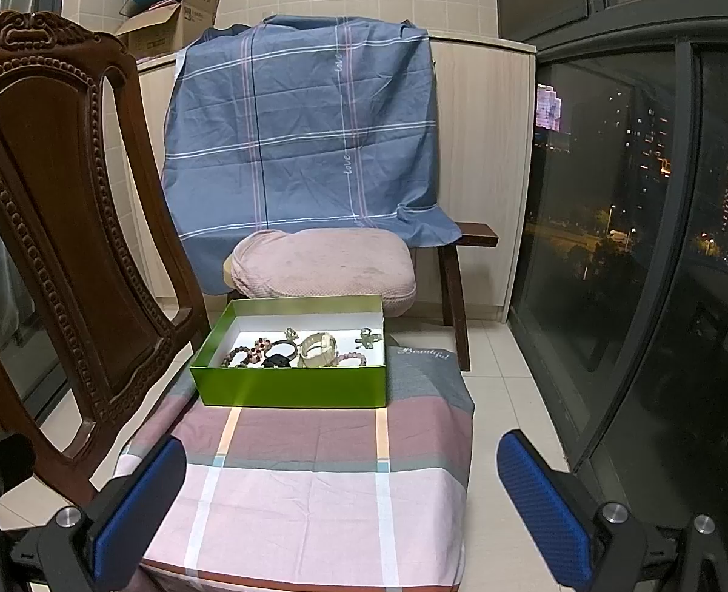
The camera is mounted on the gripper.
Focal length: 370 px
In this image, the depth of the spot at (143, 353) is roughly 0.448 m.
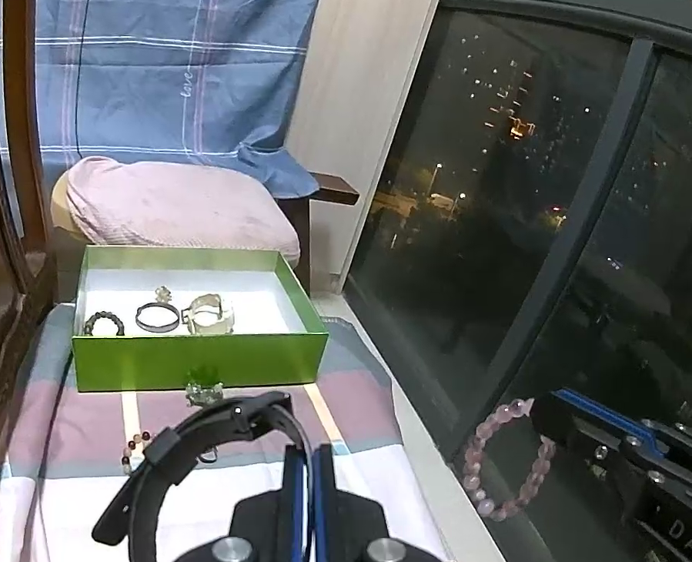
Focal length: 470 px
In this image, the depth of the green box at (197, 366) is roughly 0.471 m.
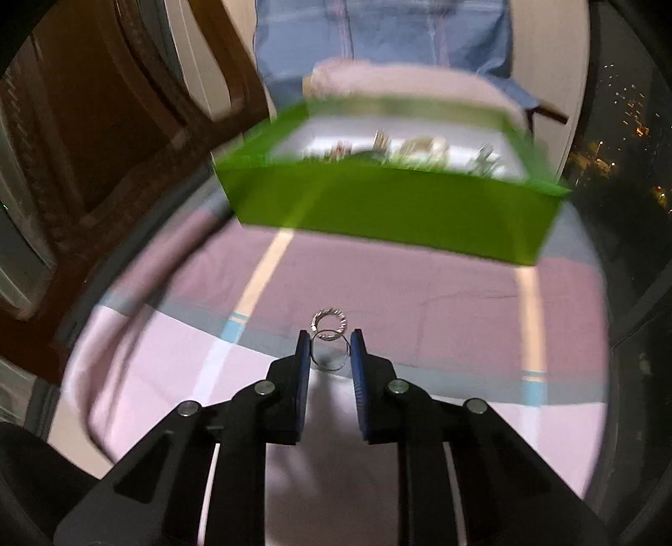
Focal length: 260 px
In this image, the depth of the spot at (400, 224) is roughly 0.183 m.
